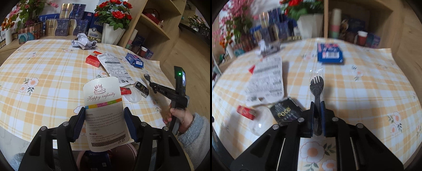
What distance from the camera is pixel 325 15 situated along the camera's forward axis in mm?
298

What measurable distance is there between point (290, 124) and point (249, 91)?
172mm

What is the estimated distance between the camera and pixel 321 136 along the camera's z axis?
0.114m

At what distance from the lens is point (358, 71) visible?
9.00 inches

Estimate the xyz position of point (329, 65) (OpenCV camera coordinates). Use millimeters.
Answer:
(38, -57, 246)

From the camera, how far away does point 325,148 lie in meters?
0.100

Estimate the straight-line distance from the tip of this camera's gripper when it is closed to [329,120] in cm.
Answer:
5.2

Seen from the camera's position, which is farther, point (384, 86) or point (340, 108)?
point (384, 86)

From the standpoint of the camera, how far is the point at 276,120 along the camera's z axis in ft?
0.388

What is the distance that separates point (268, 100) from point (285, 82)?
7.0cm

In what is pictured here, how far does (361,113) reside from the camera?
138 millimetres

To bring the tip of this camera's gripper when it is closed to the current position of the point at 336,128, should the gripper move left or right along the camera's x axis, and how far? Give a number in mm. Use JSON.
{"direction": "right", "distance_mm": 18}

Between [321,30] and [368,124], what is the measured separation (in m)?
0.515

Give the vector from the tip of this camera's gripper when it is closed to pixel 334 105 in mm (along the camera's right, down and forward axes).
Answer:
(34, 6, 26)

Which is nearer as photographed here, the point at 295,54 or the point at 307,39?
the point at 295,54

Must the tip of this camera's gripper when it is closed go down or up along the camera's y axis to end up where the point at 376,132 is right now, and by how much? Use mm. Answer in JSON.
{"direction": "down", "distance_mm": 59}

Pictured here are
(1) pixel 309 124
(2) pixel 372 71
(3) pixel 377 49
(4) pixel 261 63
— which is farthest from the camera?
(3) pixel 377 49

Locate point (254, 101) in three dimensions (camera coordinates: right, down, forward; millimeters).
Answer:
(-139, 37, 135)

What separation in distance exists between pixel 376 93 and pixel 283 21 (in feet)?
2.647

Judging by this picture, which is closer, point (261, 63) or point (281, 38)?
point (261, 63)

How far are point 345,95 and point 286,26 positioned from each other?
0.690 meters

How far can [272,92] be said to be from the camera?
6.37 inches

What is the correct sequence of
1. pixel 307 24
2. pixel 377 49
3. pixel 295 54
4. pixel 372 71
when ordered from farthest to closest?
pixel 377 49 > pixel 307 24 > pixel 295 54 > pixel 372 71

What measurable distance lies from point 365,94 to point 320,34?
0.442m

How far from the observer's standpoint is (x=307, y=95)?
172 millimetres

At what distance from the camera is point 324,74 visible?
21.7 centimetres

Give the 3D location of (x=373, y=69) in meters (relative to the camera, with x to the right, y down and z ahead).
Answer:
(0.203, -0.052, 0.238)
